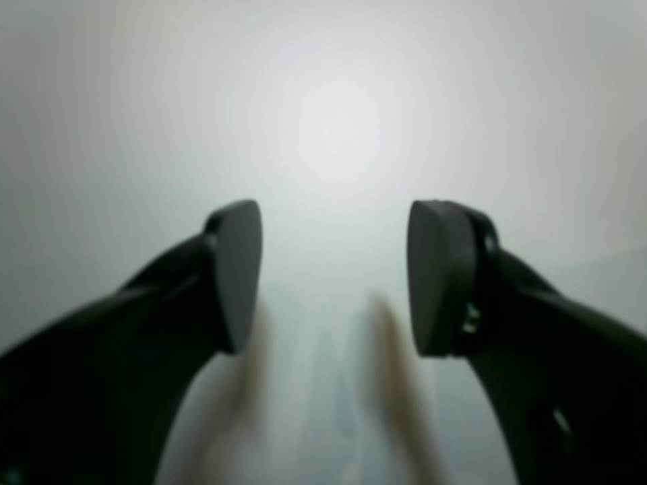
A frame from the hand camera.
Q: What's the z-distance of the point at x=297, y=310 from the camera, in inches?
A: 6.6 in.
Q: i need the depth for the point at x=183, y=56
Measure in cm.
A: 19.2 cm.
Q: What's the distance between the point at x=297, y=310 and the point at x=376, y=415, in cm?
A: 5.8 cm.
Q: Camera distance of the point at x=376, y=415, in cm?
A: 15.9 cm.
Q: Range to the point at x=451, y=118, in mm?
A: 183 mm.
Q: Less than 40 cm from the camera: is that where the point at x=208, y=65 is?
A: Yes.
